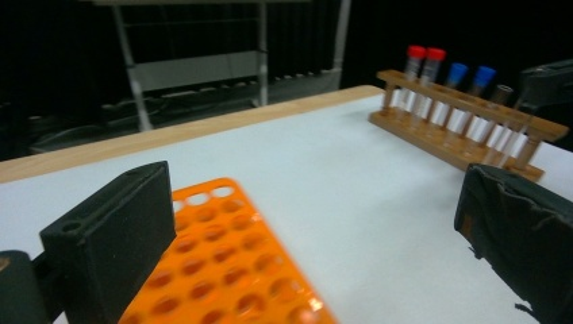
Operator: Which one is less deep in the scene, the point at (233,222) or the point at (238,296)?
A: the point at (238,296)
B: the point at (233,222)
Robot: A: the point at (238,296)
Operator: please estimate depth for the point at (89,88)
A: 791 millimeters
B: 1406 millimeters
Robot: B: 1406 millimeters
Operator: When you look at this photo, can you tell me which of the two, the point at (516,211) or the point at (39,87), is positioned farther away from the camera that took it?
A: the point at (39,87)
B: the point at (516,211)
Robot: A: the point at (39,87)
